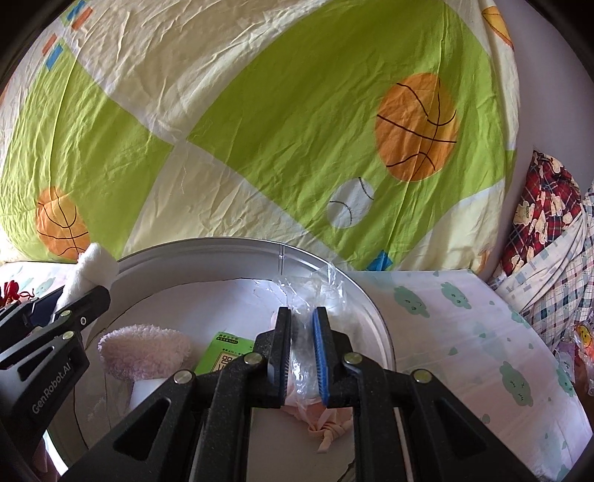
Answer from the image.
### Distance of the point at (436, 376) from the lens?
169 millimeters

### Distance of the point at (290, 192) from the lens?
277 millimeters

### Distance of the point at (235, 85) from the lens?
186 millimeters

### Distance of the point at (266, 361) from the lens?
77 millimeters

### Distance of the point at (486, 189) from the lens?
256 millimeters

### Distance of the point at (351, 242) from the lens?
314 millimeters

